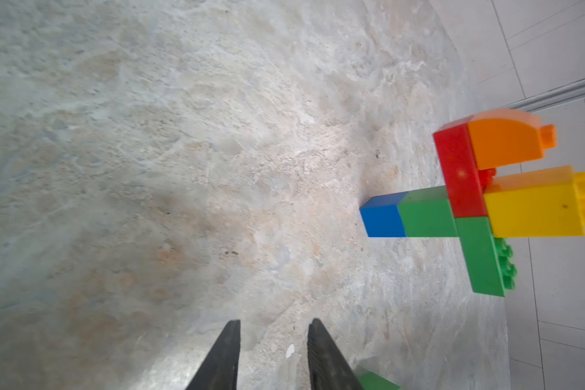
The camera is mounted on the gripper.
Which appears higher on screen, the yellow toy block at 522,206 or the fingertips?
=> In the camera image, the yellow toy block at 522,206 appears higher than the fingertips.
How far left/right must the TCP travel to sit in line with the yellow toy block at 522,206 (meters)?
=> For the yellow toy block at 522,206: 0.157 m to the right.
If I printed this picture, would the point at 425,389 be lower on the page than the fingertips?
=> Yes.
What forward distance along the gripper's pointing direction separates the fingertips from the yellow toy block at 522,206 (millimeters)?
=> 61 mm along the approach axis.
